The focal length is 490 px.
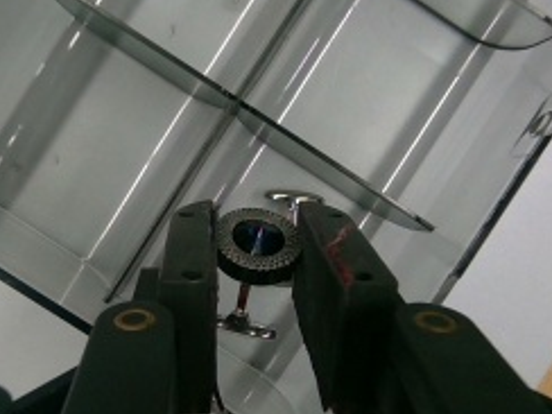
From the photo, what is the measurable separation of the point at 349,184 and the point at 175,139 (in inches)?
2.02

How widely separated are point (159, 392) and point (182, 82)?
0.317ft

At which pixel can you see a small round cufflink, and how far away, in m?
(256, 245), 0.093 m

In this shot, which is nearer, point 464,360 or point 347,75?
point 464,360

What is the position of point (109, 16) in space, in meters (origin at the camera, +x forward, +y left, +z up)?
(0.117, 0.041, 0.047)

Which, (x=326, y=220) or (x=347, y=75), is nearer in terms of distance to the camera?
(x=326, y=220)

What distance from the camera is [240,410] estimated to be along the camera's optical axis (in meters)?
0.108

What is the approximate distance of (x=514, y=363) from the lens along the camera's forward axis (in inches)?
6.33

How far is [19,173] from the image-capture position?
0.445 feet

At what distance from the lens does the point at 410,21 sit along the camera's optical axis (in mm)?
152

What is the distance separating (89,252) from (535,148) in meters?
0.116

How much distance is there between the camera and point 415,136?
153 millimetres

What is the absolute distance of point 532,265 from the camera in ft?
0.528

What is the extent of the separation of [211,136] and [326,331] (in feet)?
0.260

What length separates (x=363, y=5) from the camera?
0.149 m

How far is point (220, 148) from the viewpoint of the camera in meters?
0.144

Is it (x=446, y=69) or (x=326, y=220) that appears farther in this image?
(x=446, y=69)

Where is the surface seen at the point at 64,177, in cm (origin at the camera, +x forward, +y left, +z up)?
(13.8, 6.2, 0.9)
